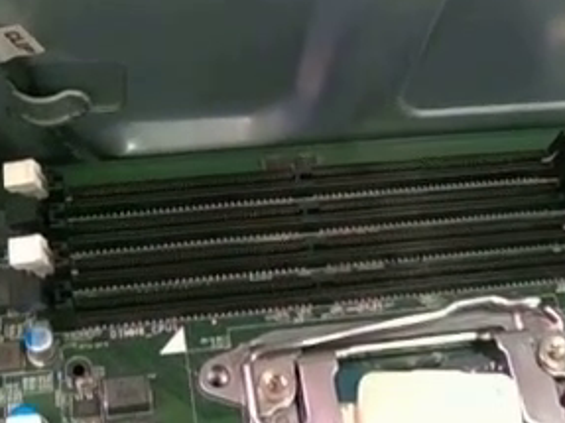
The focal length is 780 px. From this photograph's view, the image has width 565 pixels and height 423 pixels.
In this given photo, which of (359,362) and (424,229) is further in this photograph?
(424,229)

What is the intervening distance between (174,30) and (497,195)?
0.095 metres

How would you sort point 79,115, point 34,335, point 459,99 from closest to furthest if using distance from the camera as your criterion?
point 34,335 < point 79,115 < point 459,99

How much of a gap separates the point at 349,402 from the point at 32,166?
0.091 metres

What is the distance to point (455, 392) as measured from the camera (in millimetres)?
180

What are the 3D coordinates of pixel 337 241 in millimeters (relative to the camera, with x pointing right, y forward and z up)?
(14, 199, -8)

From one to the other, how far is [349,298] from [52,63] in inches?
3.51

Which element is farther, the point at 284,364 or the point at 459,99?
the point at 459,99

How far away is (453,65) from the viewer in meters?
0.203

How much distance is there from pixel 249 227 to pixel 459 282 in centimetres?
5.5

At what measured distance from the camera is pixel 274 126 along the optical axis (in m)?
0.213

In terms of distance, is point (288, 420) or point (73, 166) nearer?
point (288, 420)

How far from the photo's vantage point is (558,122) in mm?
231

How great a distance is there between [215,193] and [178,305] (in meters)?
0.031

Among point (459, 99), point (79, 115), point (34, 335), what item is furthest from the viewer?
point (459, 99)

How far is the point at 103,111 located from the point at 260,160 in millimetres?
43

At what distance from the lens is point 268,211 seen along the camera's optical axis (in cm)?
20.1

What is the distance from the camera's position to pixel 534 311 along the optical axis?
0.197 meters

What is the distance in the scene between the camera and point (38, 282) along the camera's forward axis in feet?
0.555

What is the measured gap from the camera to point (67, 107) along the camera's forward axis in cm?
18.7

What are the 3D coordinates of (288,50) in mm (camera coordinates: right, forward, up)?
(1, 188, 37)

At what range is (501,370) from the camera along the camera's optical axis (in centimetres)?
18.8

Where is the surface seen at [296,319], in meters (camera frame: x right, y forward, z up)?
(0.003, 0.191, -0.027)
